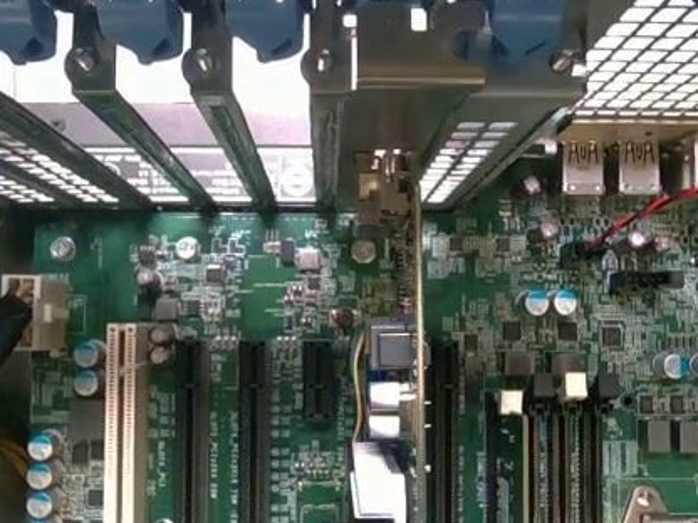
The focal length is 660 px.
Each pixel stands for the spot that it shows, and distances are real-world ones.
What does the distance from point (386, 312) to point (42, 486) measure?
12.3cm

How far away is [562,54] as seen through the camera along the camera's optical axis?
11.5 centimetres

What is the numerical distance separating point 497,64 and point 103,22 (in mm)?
64

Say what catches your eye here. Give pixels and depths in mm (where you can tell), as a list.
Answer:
- motherboard (282,309): 219 mm
- gpu (388,391)

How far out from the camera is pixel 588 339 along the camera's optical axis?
22.1 centimetres

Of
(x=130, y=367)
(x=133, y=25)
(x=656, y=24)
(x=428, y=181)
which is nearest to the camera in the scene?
(x=133, y=25)

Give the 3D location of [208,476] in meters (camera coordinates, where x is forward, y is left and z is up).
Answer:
(0.212, 0.046, -0.071)

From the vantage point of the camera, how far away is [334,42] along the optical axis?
0.11 m

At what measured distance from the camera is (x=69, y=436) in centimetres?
20.9

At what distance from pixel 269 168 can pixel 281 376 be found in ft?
0.25

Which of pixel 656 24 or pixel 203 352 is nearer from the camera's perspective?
pixel 656 24

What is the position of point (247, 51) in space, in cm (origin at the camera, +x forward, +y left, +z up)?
(11.2, 1.7, 3.5)

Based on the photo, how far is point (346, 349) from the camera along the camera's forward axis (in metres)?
0.22

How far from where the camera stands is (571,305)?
21.5 centimetres

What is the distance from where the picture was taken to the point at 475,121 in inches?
5.04

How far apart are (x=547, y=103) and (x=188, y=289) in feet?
0.45

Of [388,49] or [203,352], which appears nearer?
[388,49]

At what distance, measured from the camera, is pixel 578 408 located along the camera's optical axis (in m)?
0.21
